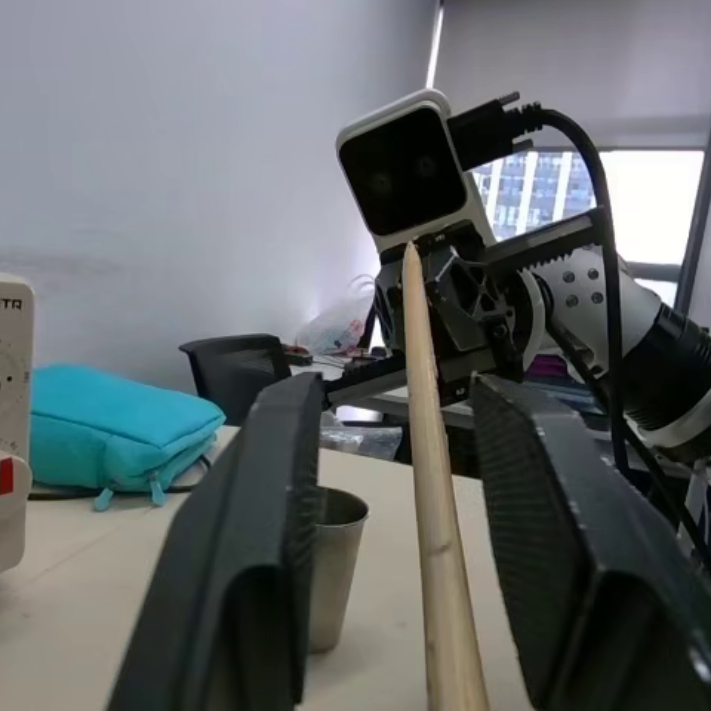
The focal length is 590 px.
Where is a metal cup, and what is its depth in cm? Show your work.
Pixel: (342, 514)
Endpoints: (324, 651), (345, 492)
Apparent span = √((345 - 324)² + (651 - 492)²) = 160 px
Physical span ≈ 9.8 cm
Distance from the camera = focal length × physical span / apparent span = 590 × 9.8 / 160 = 36.1 cm
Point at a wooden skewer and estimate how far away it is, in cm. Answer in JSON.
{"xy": [454, 662], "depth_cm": 7.6}
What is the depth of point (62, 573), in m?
0.403
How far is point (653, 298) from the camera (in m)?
0.289
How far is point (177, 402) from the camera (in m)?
0.704
